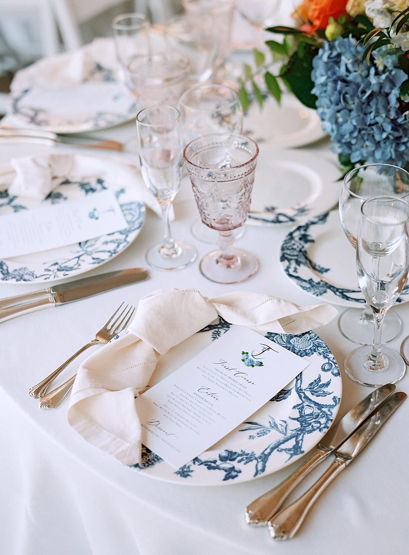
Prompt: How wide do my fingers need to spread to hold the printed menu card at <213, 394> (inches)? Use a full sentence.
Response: The breadth of the printed menu card at <213, 394> is about 4in.

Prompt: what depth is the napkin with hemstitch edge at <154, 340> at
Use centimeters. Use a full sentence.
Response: The napkin with hemstitch edge at <154, 340> has a depth from the camera of 97cm.

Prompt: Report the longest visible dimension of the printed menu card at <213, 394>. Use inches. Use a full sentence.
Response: At full length, the printed menu card at <213, 394> measures close to 7in.

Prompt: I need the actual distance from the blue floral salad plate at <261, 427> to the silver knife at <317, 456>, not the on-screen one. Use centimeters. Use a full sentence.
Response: From the blue floral salad plate at <261, 427> to the silver knife at <317, 456> it is 7cm.

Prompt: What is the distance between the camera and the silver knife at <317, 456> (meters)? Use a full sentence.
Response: The distance between the lens and the silver knife at <317, 456> is 0.87m.

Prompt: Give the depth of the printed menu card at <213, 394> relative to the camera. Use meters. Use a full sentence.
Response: The printed menu card at <213, 394> appears at a camera distance of 0.94m.

